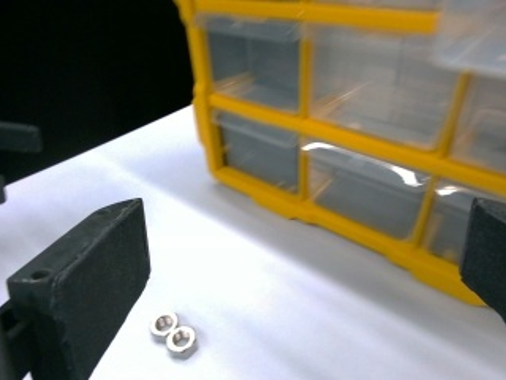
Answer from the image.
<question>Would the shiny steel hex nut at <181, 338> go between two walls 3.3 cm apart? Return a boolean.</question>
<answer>true</answer>
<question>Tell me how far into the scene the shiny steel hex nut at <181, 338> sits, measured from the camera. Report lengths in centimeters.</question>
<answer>Somewhere near 27.5 cm.</answer>
